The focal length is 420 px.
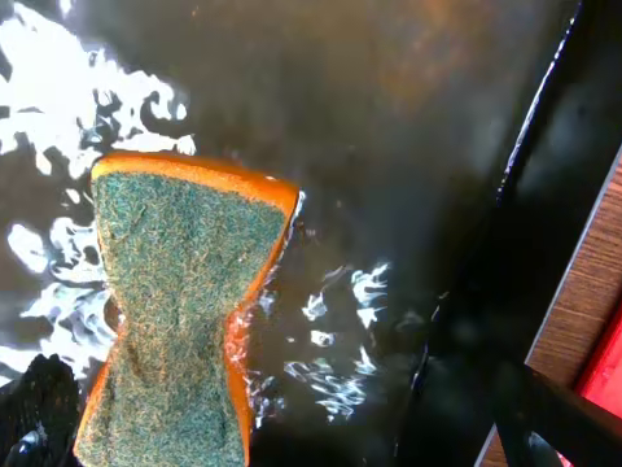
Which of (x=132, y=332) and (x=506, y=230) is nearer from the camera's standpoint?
(x=132, y=332)

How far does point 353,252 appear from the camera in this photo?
14.3 centimetres

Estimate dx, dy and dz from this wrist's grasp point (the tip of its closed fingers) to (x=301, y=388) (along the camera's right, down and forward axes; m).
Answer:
(0.003, 0.022, 0.057)

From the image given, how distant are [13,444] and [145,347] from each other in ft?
0.111

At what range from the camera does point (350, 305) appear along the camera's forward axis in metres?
0.147

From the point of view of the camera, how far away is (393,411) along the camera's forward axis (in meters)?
0.159

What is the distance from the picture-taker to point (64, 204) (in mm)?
126

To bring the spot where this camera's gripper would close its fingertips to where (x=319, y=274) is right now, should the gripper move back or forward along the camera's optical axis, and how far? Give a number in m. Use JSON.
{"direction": "forward", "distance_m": 0.048}

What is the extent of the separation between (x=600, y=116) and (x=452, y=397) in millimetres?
92

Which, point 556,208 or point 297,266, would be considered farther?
point 297,266

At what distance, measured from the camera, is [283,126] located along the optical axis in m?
0.131

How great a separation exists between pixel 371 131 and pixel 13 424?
11.7 centimetres

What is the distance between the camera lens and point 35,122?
4.72 inches

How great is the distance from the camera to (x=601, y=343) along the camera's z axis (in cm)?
16.8

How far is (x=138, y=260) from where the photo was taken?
9.8 centimetres

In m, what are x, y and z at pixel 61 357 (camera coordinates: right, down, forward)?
(-0.085, 0.042, 0.137)

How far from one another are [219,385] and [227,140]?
0.234 ft

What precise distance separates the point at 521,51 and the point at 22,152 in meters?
0.157

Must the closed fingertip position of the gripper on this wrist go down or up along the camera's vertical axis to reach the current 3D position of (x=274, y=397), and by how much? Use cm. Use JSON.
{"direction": "down", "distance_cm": 2.5}

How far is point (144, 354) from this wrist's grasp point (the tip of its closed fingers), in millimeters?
35

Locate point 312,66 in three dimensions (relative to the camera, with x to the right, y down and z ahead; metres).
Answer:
(0.000, -0.051, 0.128)

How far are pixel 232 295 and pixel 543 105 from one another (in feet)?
0.368

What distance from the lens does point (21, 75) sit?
0.117m

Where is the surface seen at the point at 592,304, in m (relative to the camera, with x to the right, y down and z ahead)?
(0.106, 0.027, 0.164)

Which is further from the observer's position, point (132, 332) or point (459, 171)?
point (459, 171)
